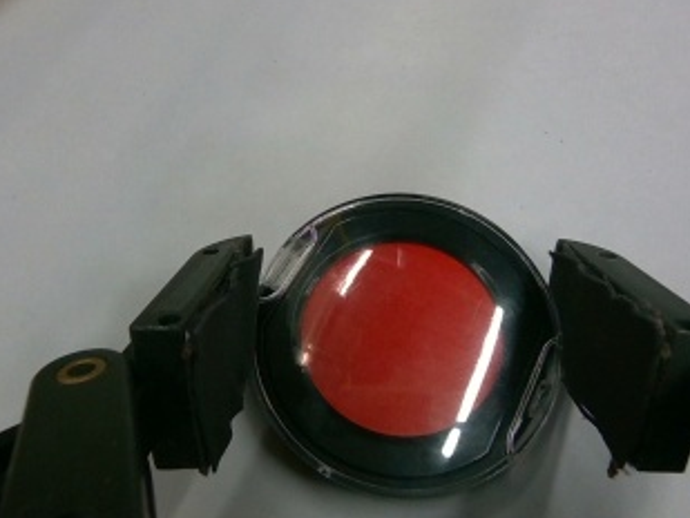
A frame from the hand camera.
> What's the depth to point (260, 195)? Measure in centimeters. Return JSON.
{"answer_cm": 12.0}
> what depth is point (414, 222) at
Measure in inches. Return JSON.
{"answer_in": 3.8}
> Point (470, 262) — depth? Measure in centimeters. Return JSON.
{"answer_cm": 9.4}
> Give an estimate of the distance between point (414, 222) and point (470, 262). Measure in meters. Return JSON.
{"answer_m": 0.014}
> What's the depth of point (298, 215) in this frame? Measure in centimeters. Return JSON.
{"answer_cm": 11.8}
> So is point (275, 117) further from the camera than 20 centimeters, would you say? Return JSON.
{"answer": false}
